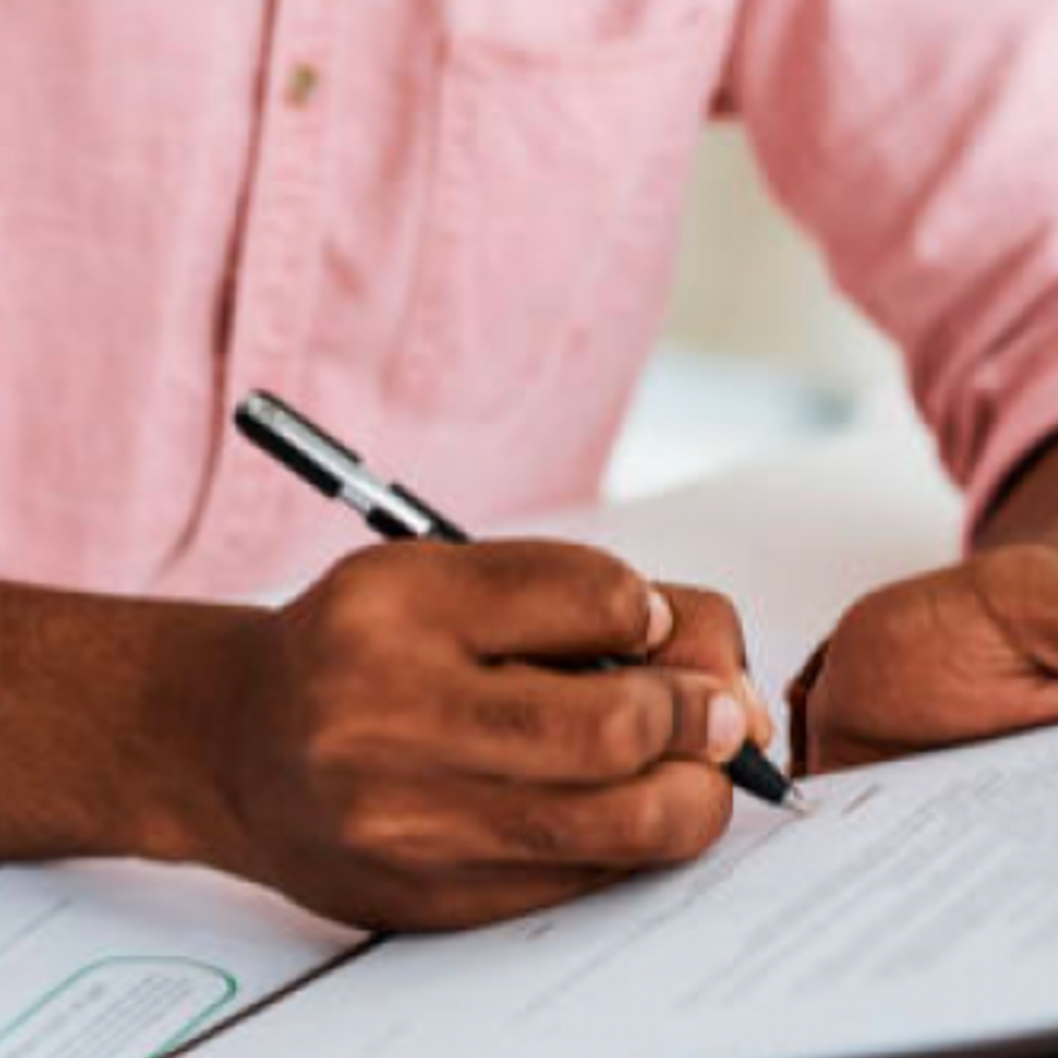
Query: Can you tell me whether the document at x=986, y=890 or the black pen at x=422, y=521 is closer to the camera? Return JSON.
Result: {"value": "document"}
